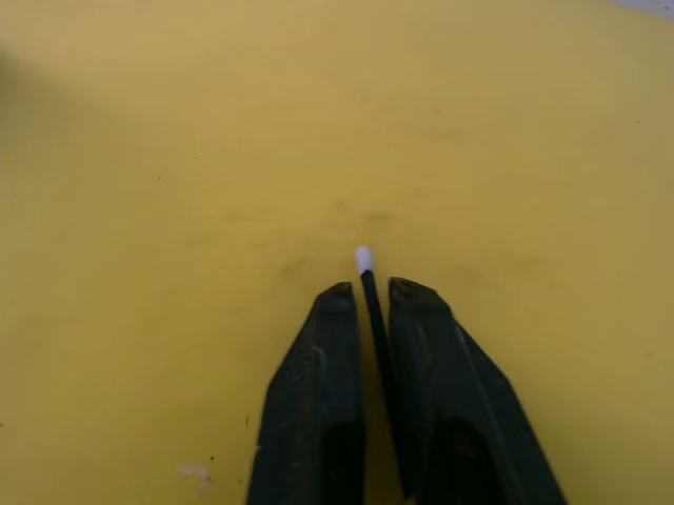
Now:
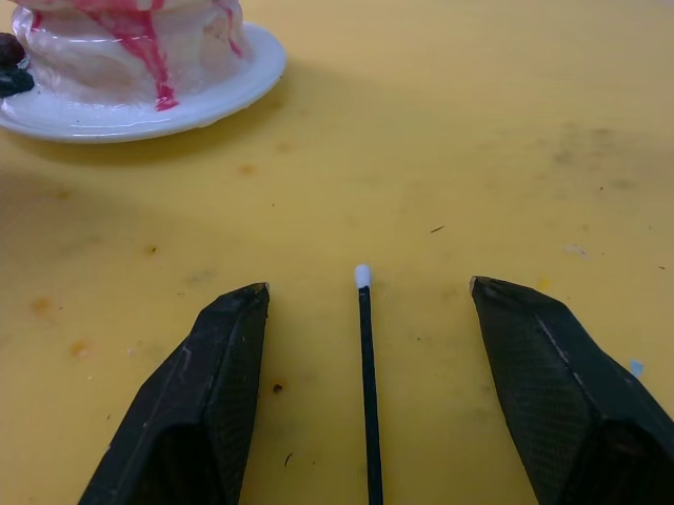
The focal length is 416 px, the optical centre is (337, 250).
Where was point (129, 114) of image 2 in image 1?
out of view
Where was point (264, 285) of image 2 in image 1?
on the gripper
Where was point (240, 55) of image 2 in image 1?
out of view
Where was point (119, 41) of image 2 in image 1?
out of view
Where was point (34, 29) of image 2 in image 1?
out of view
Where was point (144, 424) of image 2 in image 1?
on the gripper
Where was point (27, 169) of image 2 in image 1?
out of view
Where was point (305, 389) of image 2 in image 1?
out of view
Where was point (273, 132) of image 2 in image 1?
out of view
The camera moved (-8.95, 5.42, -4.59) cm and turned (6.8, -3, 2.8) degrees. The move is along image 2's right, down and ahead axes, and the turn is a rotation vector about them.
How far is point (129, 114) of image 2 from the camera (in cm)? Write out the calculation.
Same point in image 1: out of view, so can't triangulate
Depth ≈ 14.4 cm
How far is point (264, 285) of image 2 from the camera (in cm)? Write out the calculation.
Same point in image 1: it moves with the camera, so can't triangulate
Depth ≈ 10.6 cm
